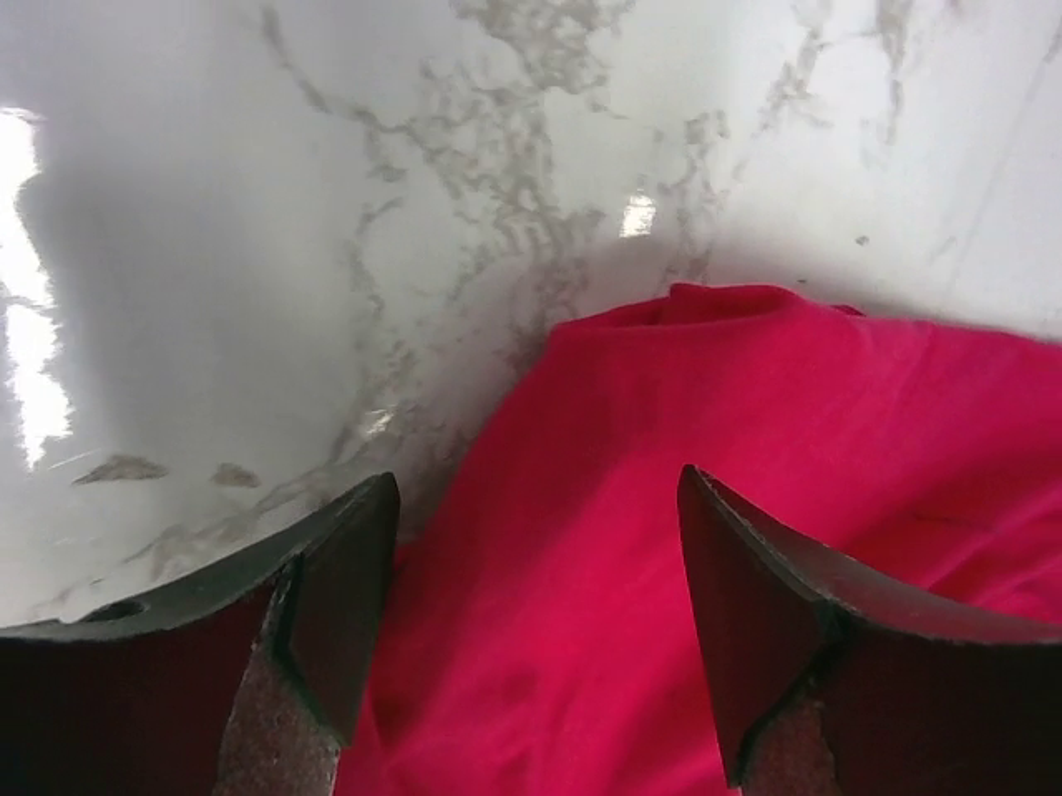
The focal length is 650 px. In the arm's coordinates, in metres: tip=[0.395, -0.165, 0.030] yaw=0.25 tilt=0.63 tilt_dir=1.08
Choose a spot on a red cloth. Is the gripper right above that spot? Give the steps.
Red cloth: at (664, 499)
Going straight down, the gripper lands at: (533, 481)
Error right in the image ≈ 0.036 m
Error up in the image ≈ -0.014 m
Image right, in the arm's axes = (cos(yaw), sin(yaw)) = (cos(0.25), sin(0.25)) = (0.969, 0.247)
Image up, in the arm's axes = (-sin(yaw), cos(yaw)) = (-0.247, 0.969)
Move = error right × image right + error up × image up = 0.036 × (0.969, 0.247) + (-0.014) × (-0.247, 0.969) = (0.038, -0.005) m
Target = tip + move = (0.395, -0.165) + (0.038, -0.005) = (0.433, -0.170) m
Length of the move = √(0.038² + (-0.005)²) = 0.038 m
Lined up (within 0.02 m)? 0.038 ≥ 0.02, so no
